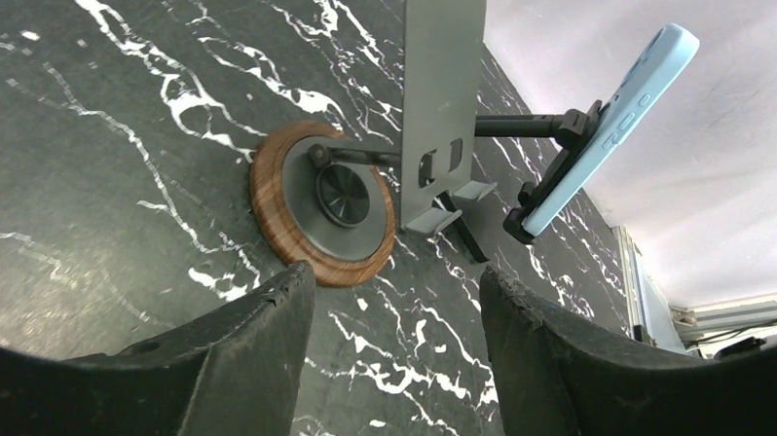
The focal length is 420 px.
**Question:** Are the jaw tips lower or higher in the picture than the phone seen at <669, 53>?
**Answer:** Lower.

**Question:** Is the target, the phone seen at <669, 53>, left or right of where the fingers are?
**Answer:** Right.

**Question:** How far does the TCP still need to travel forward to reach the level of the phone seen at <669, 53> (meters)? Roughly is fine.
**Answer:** 0.13 m.

